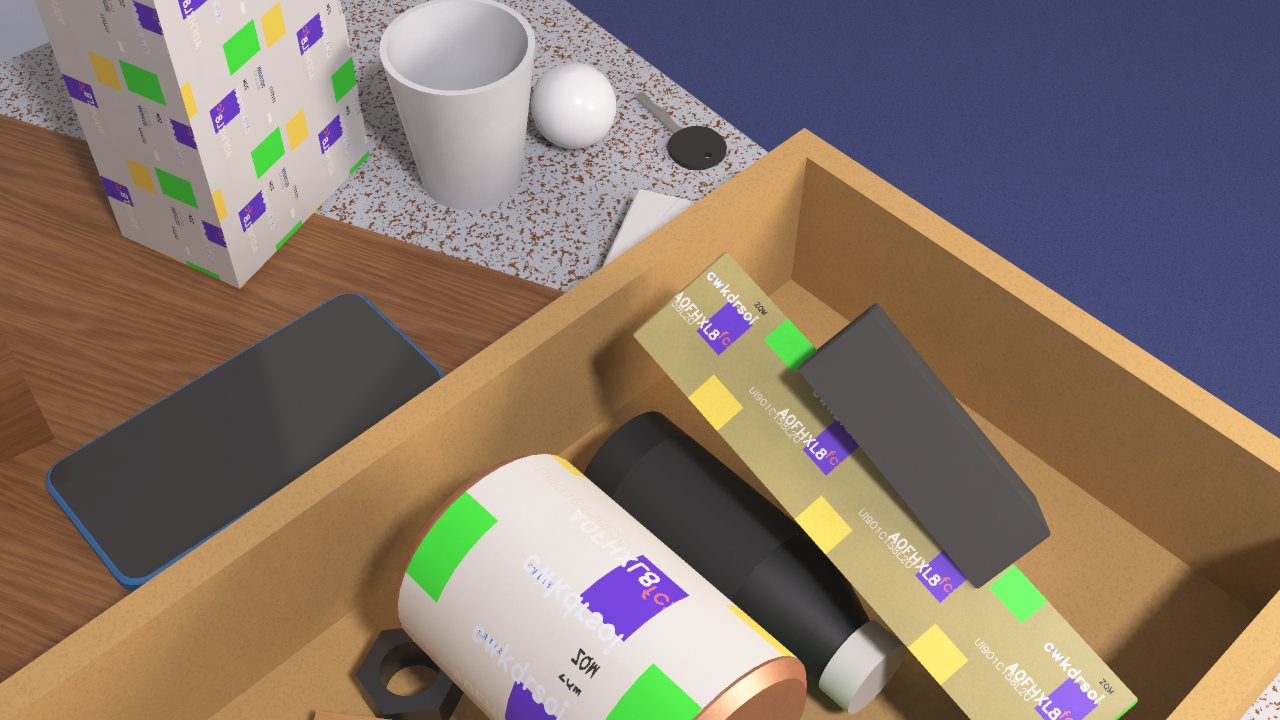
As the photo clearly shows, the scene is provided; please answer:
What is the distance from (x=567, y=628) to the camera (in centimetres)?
41.3

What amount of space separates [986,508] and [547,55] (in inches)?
15.08

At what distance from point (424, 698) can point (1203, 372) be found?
124.5 cm

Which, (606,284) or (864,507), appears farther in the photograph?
(606,284)

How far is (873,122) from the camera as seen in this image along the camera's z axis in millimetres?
1793

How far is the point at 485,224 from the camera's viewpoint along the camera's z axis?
2.199 ft

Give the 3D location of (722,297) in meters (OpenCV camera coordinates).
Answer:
(0.027, -0.021, 0.493)

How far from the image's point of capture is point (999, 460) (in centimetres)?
49.0

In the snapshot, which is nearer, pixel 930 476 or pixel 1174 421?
pixel 930 476

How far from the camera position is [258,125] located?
609mm

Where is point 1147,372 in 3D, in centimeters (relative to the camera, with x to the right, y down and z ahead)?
(17.9, 0.4, 52.1)

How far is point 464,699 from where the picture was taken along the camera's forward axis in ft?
1.698

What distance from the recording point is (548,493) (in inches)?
17.46

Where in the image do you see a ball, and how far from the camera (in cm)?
(573, 105), 67.3 cm

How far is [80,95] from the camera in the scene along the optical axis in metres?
0.595

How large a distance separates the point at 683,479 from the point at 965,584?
0.108 metres

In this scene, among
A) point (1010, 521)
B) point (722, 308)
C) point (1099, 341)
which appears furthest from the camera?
point (1099, 341)

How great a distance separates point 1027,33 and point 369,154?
1.396 metres

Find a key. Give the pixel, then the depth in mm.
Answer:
[688, 140], 703 mm
